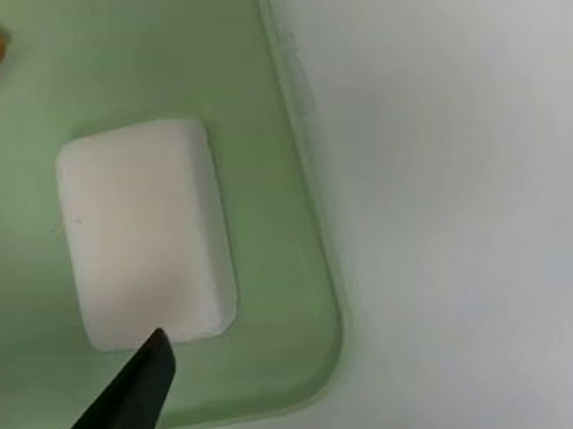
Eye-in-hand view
Operator: how far away is point (231, 203) from point (271, 78)
Give it in inches.
Robot: 2.0 in
Operator: For this image, determine the depth of point (283, 122). Give it in inches.
Robot: 13.4 in
Operator: What depth would a depth sensor at the camera report for point (207, 66), in inches?
Robot: 13.7 in
Operator: Please tell me the depth of point (271, 78) as seen from the camera. Give it in inches.
Robot: 13.4 in
Operator: Estimate how far from the lens point (440, 278) is. Give it in inches.
Robot: 12.9 in
Operator: For this image, determine the depth of point (471, 149). Give it in inches.
Robot: 12.7 in
Operator: Give me the depth of point (560, 278). Give it in inches.
Robot: 12.4 in
Operator: How far is point (231, 203) from where the picture was taken, in inches?
Robot: 13.8 in
